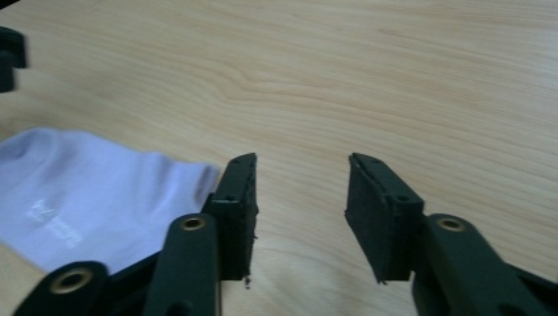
farther from camera (the point at [424, 283] vs the point at [99, 196]): the point at [99, 196]
more distant: the sock at [99, 198] or the point at [92, 138]: the point at [92, 138]
the point at [329, 36] vs the point at [319, 274] depth delta: 13 centimetres
camera depth of the point at [525, 263]: 13 centimetres
the point at [57, 136] depth: 21 centimetres
